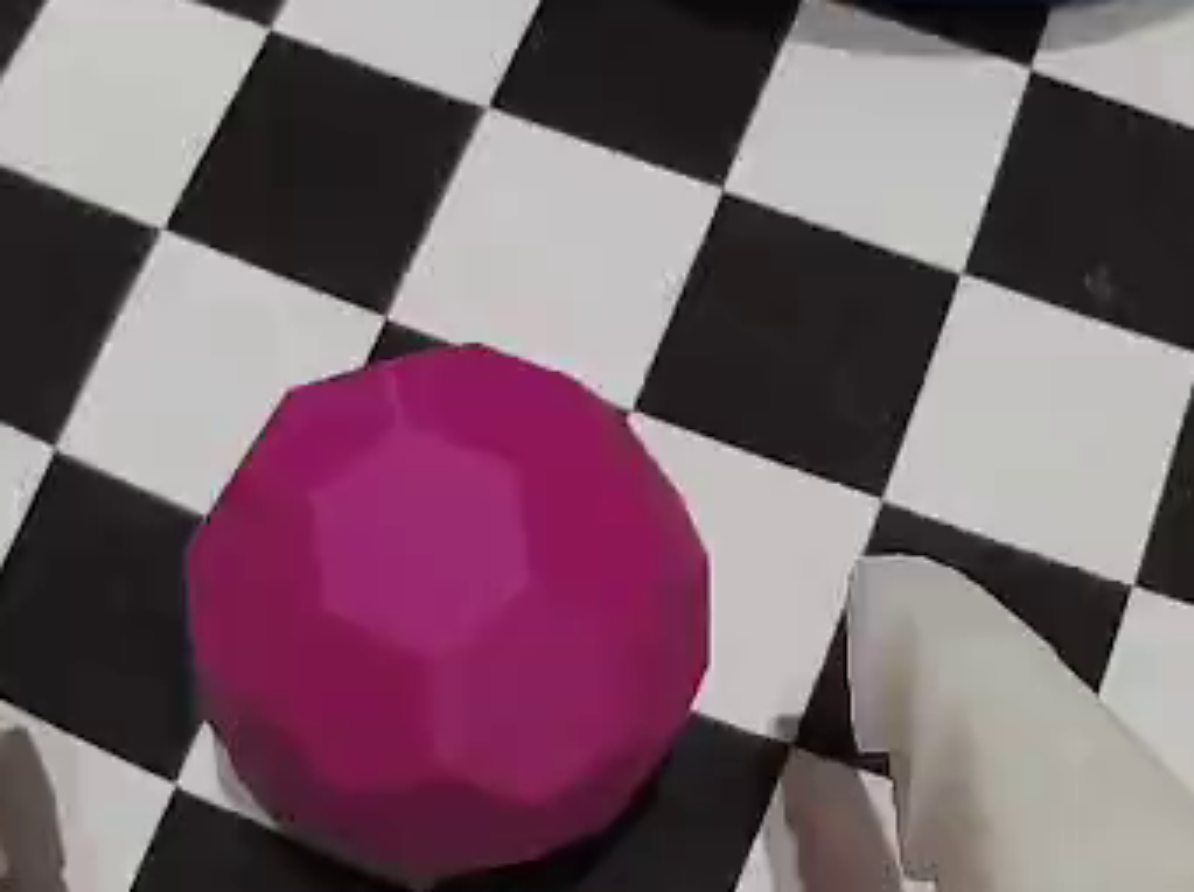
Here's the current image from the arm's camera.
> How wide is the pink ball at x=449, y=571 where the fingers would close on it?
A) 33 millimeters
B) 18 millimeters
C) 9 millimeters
A)
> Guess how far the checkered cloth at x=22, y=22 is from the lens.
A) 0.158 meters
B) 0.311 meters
A)
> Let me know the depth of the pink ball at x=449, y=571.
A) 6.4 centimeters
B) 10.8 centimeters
B)
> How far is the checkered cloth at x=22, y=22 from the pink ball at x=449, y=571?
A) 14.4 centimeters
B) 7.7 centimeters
B)
